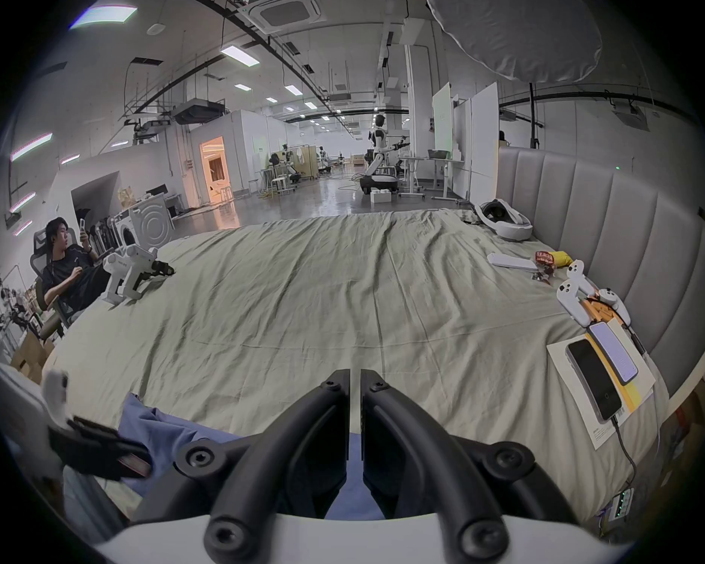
What's the z-distance of the point at (452, 141) from the camera? Tell me briefly. Answer: Somewhere near 2786 mm.
What's the z-distance of the point at (353, 278) from the camera? Tell me briefly. Answer: Somewhere near 482 mm.
What's the z-distance of the point at (452, 382) from the camera? Tell me briefly. Answer: Somewhere near 249 mm.
